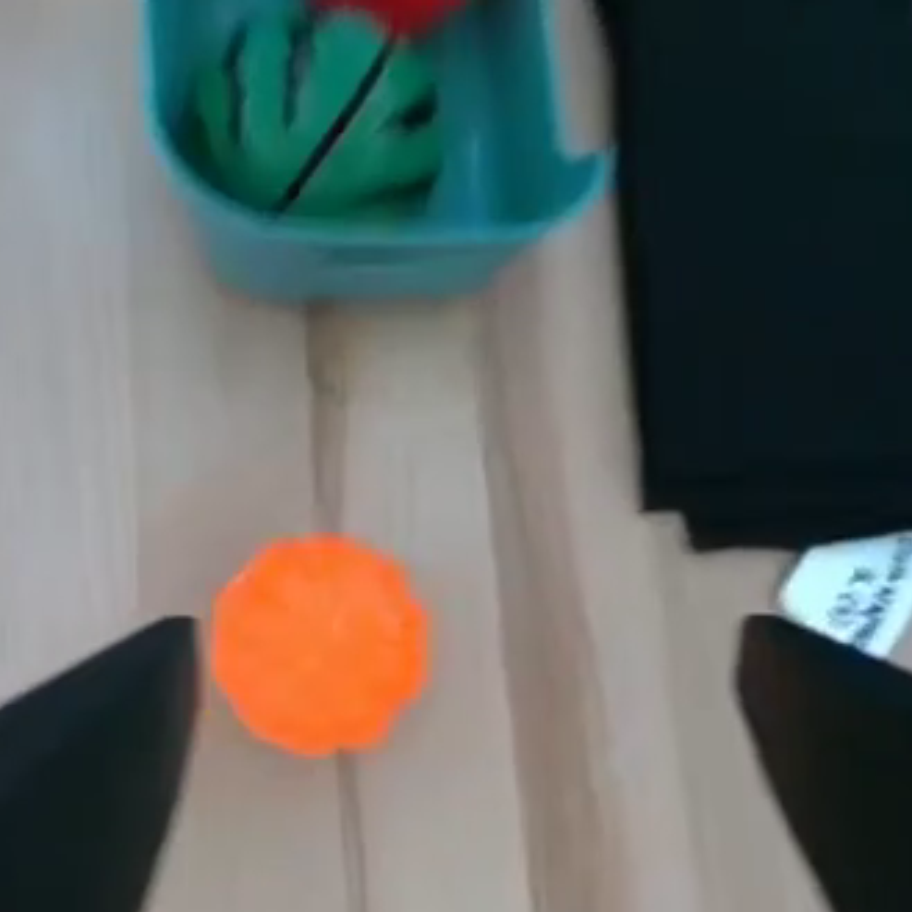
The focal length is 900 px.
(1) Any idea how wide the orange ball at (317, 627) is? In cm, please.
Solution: Around 4.8 centimetres across.
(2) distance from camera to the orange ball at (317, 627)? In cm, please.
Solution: 19.9 centimetres.
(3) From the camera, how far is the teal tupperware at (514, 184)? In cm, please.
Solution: It's roughly 24.3 centimetres from the lens.
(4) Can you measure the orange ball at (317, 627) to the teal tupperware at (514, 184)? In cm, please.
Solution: They're about 13.2 centimetres apart.
